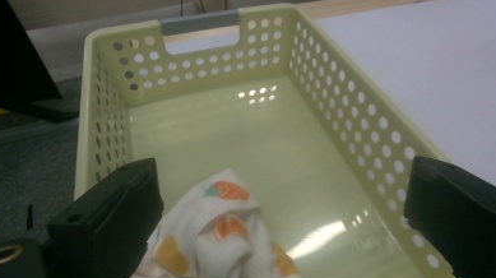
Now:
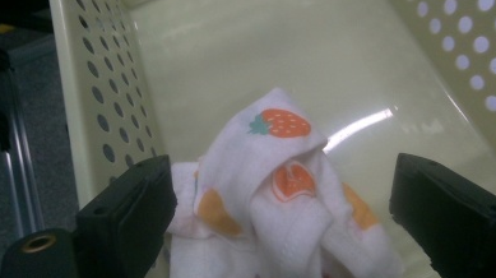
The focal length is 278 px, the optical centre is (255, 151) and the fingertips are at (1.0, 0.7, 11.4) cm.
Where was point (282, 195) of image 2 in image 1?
[220, 236]
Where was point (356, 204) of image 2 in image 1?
[280, 256]
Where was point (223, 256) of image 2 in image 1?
out of view
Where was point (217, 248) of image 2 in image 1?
out of view
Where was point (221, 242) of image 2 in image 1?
out of view
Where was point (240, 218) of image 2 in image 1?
[187, 253]
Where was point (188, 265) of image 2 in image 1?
out of view
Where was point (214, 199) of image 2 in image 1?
[171, 242]
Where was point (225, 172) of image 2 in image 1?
[181, 222]
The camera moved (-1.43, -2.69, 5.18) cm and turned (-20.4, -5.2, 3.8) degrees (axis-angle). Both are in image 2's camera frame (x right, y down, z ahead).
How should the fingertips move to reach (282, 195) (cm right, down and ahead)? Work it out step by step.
Same point in image 1: (220, 236)
Lens distortion: small
Without the rotation = (220, 236) rotated by (20.4, 5.2, -3.8) degrees = (249, 135)
Parallax in y = 135 - 195 = -60 px
Pixels from centre = 135 - 151 = -16 px
Depth = (focal length × move down - pixels from centre × move ahead) / parallax = (278 × (-2.69) - (-16) × 5.18) / (-60) = (-747.82 - (-82.88)) / (-60) = -664.94 / (-60) = 11.1 cm
Right of the camera = (x - centre x) × depth / focal length = (282 - 255) × 11.1 / 278 = 1.1 cm
Down from the camera = (y - centre y) × depth / focal length = (195 - 151) × 11.1 / 278 = 1.8 cm
Offset = (right, down, depth) - fingertips = (1.1, 1.8, 11.1) - (1.0, 0.7, 11.4) = (0.1, 1.1, -0.3) cm
Between the fingers? yes
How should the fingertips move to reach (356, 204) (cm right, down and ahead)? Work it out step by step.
Same point in image 1: (280, 256)
Lens distortion: small
Without the rotation = (280, 256) rotated by (20.4, 5.2, -3.8) degrees = (307, 150)
Parallax in y = 150 - 204 = -54 px
Pixels from centre = 150 - 151 = -1 px
Depth = (focal length × move down - pixels from centre × move ahead) / parallax = (278 × (-2.69) - (-1) × 5.18) / (-54) = (-747.82 - (-5.18)) / (-54) = -742.64 / (-54) = 13.8 cm
Right of the camera = (x - centre x) × depth / focal length = (356 - 255) × 13.8 / 278 = 5.0 cm
Down from the camera = (y - centre y) × depth / focal length = (204 - 151) × 13.8 / 278 = 2.6 cm
Offset = (right, down, depth) - fingertips = (5.0, 2.6, 13.8) - (1.0, 0.7, 11.4) = (4.0, 1.9, 2.4) cm
Between the fingers? no
